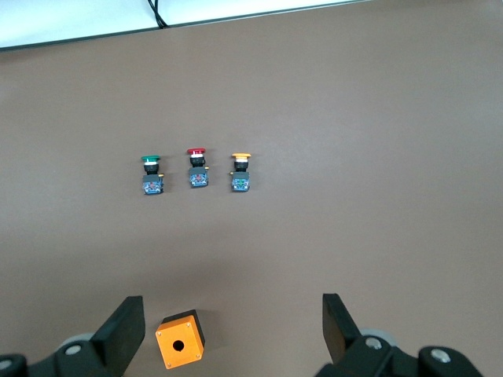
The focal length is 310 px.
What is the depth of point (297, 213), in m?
0.653
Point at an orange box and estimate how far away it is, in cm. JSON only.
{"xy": [181, 338], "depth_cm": 58.9}
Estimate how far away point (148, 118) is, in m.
0.639
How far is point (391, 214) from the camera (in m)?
0.659
